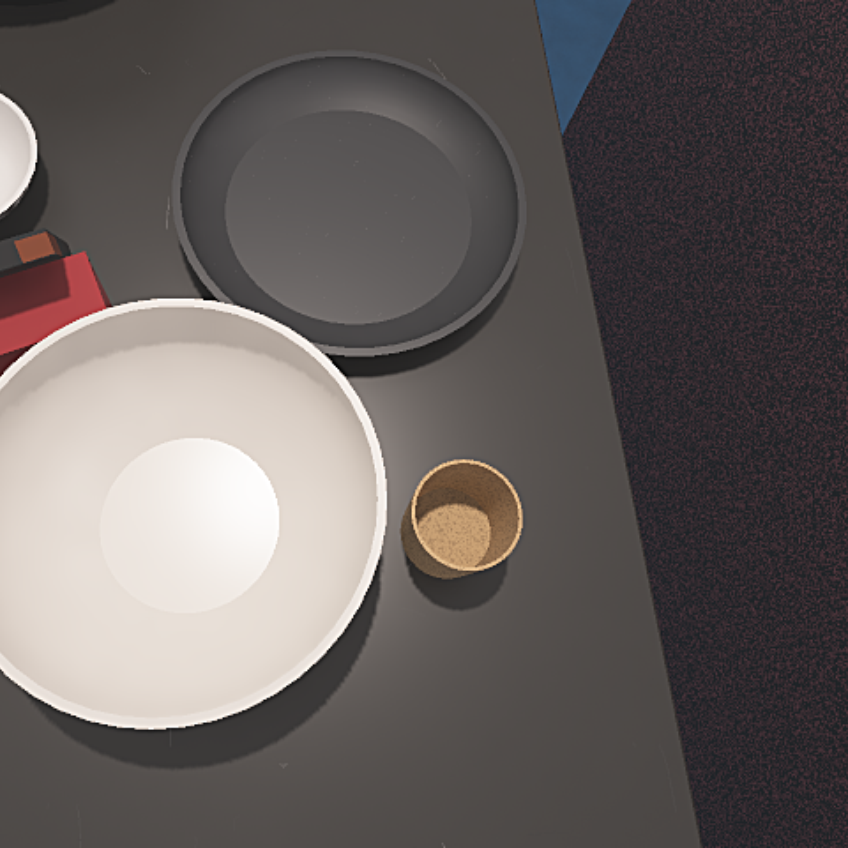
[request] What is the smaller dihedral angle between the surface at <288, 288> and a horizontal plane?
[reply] around 0 deg
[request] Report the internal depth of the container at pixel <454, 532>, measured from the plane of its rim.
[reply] around 4cm
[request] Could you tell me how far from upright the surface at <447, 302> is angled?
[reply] around 58 deg
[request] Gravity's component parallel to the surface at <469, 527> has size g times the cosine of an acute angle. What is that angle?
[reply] around 90 deg
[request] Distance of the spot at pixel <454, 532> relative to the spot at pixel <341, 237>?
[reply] around 17cm
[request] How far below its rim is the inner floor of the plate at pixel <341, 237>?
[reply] around 2cm
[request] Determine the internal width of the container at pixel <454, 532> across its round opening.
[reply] around 5cm
